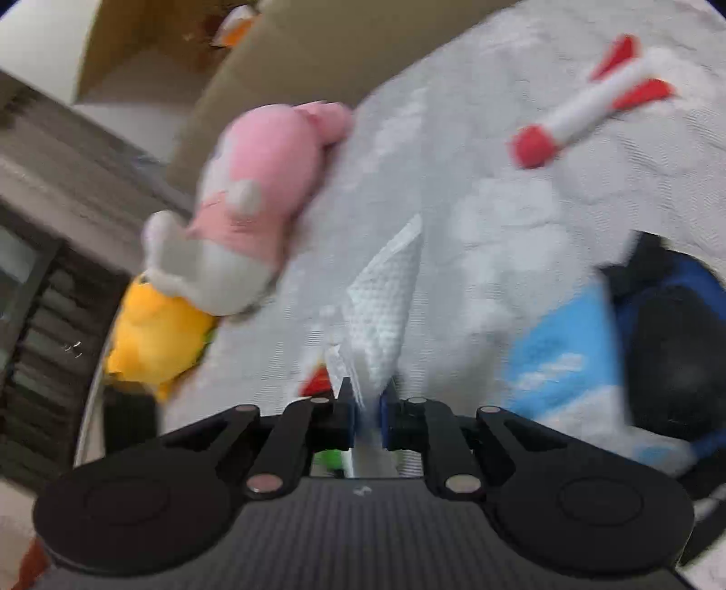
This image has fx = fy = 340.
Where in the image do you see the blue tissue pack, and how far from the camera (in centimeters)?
column 558, row 359, 13 cm
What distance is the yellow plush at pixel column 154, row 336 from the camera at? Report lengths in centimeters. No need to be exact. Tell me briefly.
Somewhere near 58 cm.
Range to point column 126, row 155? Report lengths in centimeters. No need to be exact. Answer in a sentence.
The depth is 133 cm.
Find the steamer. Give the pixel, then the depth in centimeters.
I don't see any steamer in this image.
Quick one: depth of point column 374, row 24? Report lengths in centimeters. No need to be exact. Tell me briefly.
Estimated at 50 cm.
